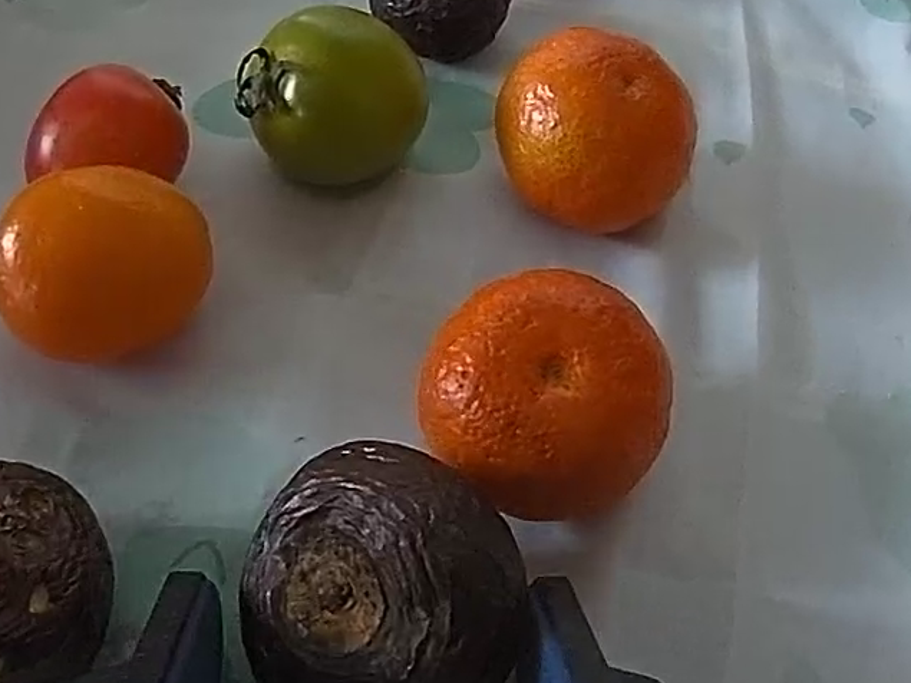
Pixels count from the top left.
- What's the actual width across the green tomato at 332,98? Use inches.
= 1.4
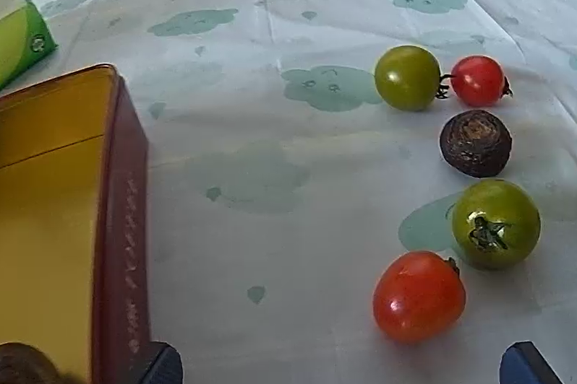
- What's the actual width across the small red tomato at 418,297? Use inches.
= 1.3
